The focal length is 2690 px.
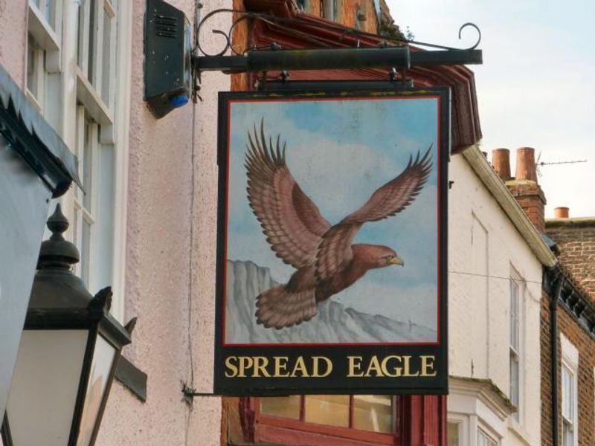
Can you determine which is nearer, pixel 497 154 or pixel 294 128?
pixel 294 128

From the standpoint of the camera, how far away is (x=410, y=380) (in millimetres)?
13072

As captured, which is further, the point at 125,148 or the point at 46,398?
the point at 125,148

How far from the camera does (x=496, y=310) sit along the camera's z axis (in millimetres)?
33805

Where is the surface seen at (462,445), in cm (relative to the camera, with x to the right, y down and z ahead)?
(185, 249, 3004)

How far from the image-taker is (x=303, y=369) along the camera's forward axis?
1322 cm

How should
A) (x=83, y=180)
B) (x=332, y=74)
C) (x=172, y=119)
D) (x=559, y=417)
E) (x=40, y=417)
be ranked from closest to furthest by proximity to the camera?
(x=40, y=417) → (x=83, y=180) → (x=172, y=119) → (x=332, y=74) → (x=559, y=417)

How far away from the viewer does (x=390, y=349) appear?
1326 cm

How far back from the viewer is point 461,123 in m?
19.6

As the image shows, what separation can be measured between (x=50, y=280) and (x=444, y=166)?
6055 millimetres

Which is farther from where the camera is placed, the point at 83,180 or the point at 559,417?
the point at 559,417

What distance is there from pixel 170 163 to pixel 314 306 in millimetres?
1434

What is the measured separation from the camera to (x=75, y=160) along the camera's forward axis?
231 inches

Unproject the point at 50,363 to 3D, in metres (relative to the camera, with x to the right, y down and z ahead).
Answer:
(-0.66, 0.37, 7.14)

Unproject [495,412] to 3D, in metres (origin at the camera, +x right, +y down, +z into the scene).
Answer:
(2.34, 2.24, 31.70)

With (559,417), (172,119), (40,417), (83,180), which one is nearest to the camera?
(40,417)

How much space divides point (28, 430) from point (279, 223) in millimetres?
6737

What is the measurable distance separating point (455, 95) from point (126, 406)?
755cm

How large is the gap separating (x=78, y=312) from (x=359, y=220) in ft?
21.7

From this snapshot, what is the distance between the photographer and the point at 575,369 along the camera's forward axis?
41124 mm

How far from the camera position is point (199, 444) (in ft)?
49.5

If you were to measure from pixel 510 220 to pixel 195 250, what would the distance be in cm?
2065

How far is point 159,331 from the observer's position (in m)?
13.8
